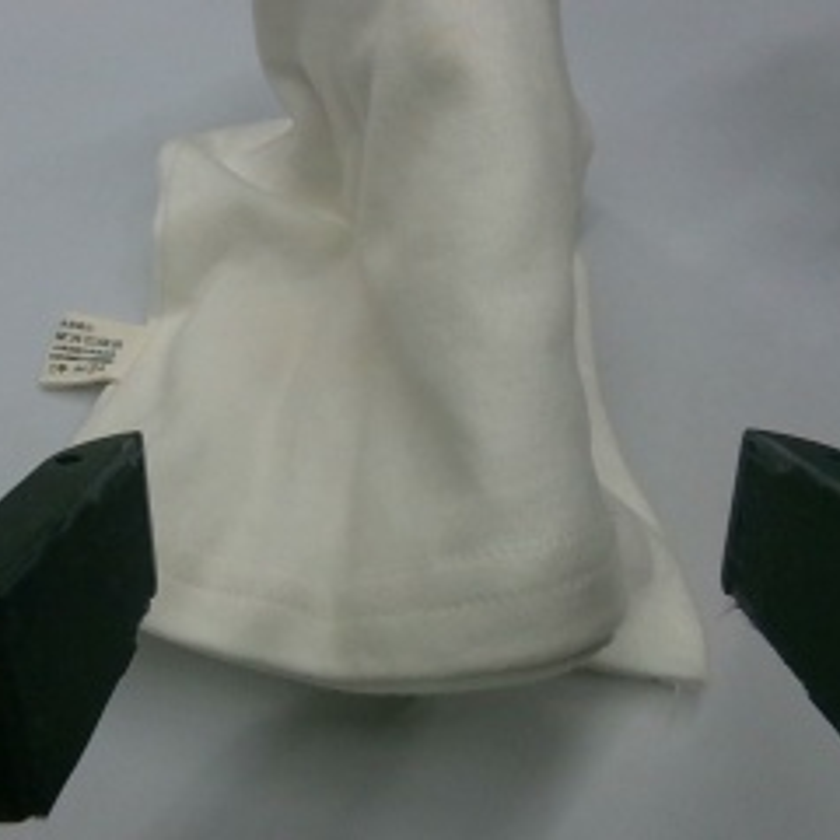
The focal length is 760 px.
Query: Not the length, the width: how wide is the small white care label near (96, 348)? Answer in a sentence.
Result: I'd estimate 20 mm.
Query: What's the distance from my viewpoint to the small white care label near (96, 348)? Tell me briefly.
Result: Around 192 mm.
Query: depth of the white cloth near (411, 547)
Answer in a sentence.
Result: That's 123 mm.
